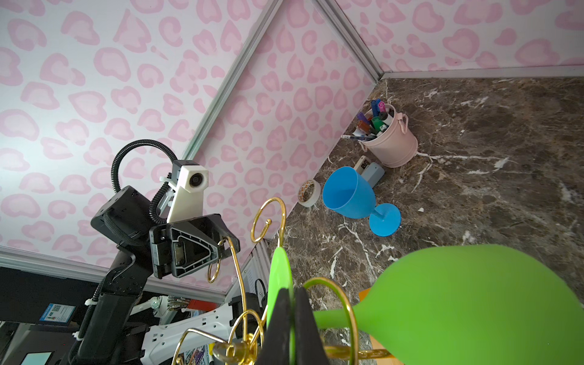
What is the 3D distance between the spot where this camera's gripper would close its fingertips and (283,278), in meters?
0.010

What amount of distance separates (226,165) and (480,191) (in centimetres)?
64.6

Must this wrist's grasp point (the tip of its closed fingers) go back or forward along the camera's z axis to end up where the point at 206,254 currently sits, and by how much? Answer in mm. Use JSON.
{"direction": "forward", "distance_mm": 180}

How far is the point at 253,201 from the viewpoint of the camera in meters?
0.778

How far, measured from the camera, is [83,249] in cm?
63.2

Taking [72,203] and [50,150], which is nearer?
[50,150]

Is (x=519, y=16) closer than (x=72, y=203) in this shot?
Yes

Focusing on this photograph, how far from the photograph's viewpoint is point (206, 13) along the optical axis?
1.702 ft

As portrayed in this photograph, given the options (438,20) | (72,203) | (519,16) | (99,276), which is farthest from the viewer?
(99,276)

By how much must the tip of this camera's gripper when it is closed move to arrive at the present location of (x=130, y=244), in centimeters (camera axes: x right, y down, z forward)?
(-24.8, 3.8, 22.0)

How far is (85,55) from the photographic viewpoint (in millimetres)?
475

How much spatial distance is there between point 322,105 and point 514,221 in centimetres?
56.4

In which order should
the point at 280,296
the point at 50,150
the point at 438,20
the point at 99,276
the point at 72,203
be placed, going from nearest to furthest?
the point at 280,296 → the point at 438,20 → the point at 50,150 → the point at 72,203 → the point at 99,276

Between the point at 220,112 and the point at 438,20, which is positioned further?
the point at 220,112

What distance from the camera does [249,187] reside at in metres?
0.751

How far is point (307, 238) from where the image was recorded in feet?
2.088

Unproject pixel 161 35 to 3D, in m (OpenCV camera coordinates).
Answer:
(-0.318, -0.342, 0.507)

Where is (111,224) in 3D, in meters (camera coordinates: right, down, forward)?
(-0.253, 0.054, 0.289)

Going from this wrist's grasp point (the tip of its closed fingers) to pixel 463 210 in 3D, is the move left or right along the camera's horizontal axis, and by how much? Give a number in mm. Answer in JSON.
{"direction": "right", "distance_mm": 308}

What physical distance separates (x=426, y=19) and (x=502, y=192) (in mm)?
372

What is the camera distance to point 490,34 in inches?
15.36

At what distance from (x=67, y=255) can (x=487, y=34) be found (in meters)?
1.186

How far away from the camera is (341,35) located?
2.098ft

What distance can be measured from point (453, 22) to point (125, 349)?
3.034 ft

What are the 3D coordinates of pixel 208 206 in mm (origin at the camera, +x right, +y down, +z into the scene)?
(-289, 77, 725)

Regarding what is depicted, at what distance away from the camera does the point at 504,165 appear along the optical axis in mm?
346

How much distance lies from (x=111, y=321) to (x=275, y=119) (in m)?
0.597
